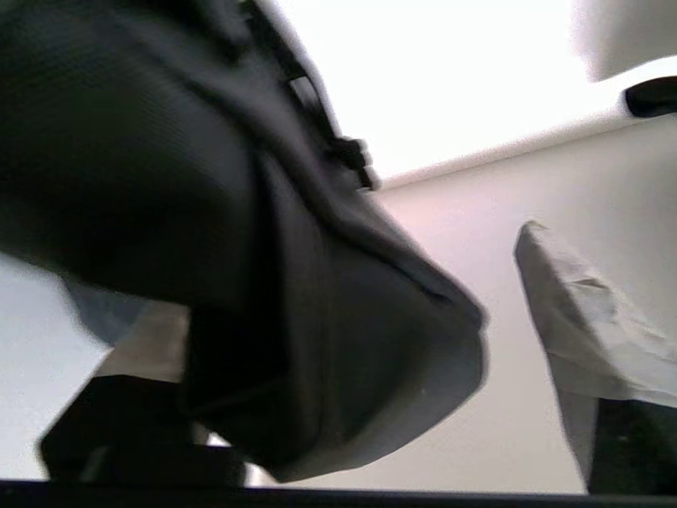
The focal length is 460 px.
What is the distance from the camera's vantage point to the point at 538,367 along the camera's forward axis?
1.428ft

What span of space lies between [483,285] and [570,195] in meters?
0.16

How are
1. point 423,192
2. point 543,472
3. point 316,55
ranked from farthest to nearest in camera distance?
1. point 423,192
2. point 316,55
3. point 543,472

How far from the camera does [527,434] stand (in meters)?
0.40

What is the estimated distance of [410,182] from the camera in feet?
2.03

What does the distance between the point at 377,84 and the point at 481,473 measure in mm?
404

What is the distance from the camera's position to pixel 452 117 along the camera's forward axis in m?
0.55

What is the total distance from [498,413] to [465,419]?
32 millimetres

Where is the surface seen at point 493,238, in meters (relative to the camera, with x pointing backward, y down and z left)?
(-0.561, -0.018, -0.192)

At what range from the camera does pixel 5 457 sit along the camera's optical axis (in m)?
0.65

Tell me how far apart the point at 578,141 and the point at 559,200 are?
88 mm

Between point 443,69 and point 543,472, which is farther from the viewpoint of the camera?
point 443,69

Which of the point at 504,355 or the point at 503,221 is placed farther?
the point at 503,221

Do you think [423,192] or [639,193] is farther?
[423,192]

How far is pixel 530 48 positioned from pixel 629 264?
0.25 metres

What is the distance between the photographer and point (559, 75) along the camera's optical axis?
51.4 cm

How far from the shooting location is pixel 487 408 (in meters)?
0.43

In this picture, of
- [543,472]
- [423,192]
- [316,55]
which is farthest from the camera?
[423,192]

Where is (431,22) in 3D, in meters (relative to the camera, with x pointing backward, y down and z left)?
(-0.459, -0.234, -0.094)

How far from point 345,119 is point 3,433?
0.66 metres

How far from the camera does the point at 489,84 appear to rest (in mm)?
516

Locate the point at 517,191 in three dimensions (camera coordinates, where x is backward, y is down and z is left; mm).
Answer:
(-580, -80, -230)

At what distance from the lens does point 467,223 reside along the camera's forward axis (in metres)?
0.59
